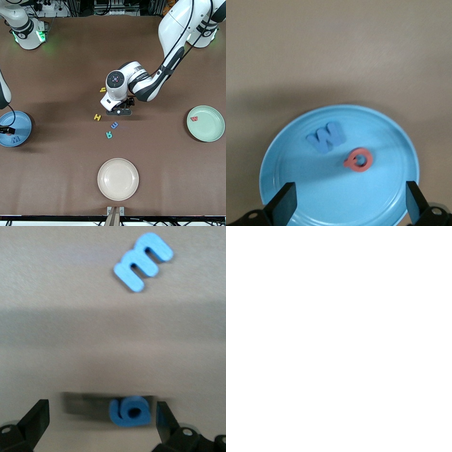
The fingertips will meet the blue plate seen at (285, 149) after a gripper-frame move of 8.4 centimeters left, 1.1 centimeters up and 6.6 centimeters forward.
